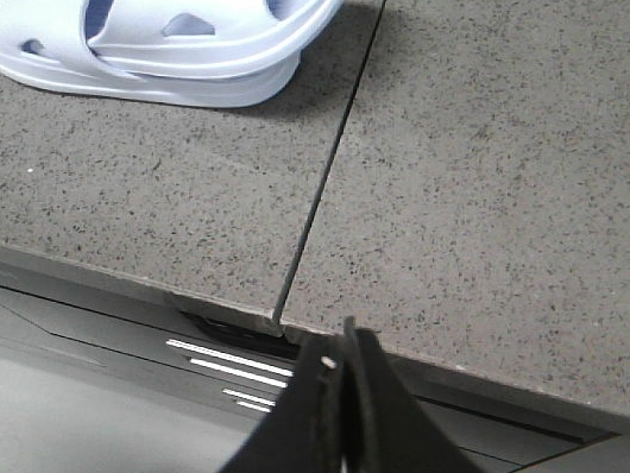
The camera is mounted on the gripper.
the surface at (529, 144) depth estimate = 13.6 in
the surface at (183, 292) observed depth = 12.7 in
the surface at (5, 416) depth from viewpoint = 45.8 in
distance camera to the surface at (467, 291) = 12.2 in
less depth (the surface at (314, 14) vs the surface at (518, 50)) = the surface at (314, 14)
